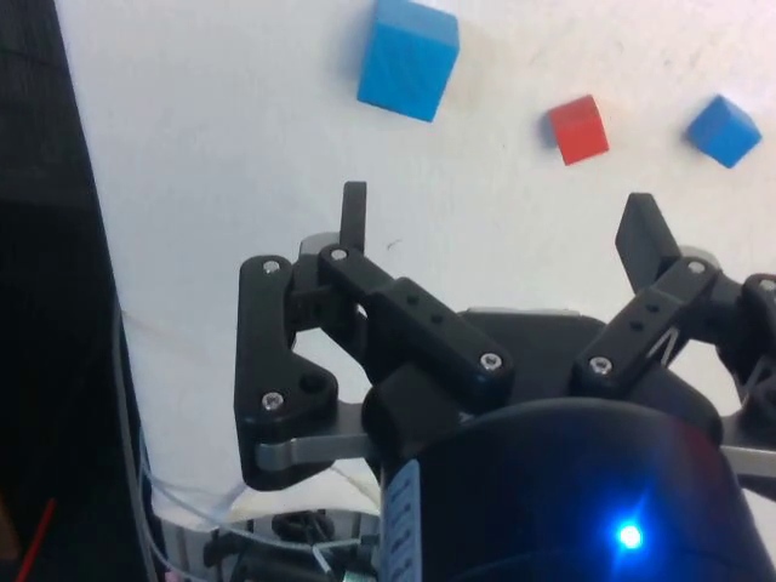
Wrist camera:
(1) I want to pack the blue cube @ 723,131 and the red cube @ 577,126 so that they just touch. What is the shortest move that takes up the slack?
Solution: About 5.7 centimetres
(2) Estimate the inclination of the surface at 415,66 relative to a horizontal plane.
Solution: About 2 deg
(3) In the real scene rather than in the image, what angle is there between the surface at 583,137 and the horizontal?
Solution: About 3 deg
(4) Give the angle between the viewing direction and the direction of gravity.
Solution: About 40 deg
